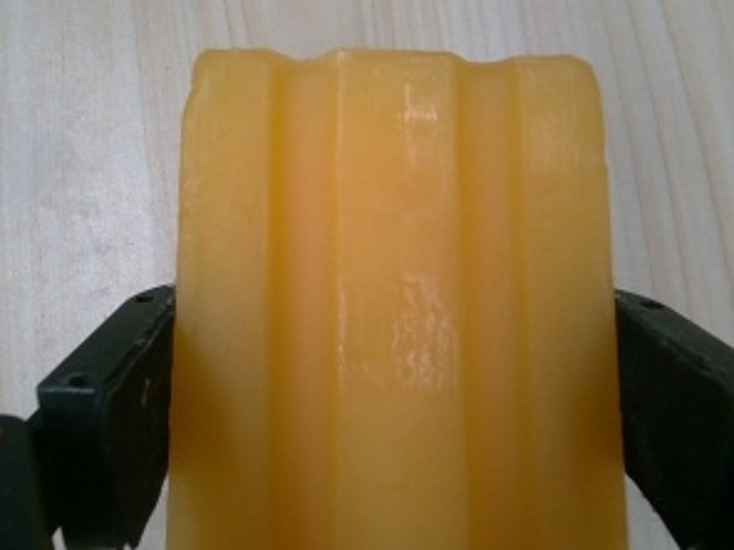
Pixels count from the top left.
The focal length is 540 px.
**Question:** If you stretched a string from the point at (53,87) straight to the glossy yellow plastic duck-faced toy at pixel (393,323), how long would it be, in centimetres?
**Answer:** ~16.2 centimetres

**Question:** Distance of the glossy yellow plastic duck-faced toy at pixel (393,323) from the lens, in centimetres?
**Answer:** About 7.7 centimetres from the camera.

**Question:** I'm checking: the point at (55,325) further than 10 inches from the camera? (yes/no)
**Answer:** No.

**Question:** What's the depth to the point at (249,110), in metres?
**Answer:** It's roughly 0.082 metres from the lens.

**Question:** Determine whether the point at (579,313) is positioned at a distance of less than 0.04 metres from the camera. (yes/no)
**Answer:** No.

